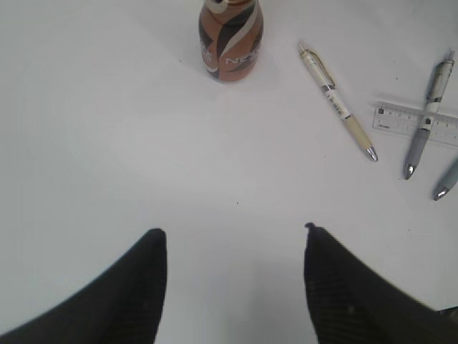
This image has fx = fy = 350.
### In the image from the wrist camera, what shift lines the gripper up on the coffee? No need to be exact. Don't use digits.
zero centimetres left, six centimetres up

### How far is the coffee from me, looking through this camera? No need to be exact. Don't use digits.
twenty-eight centimetres

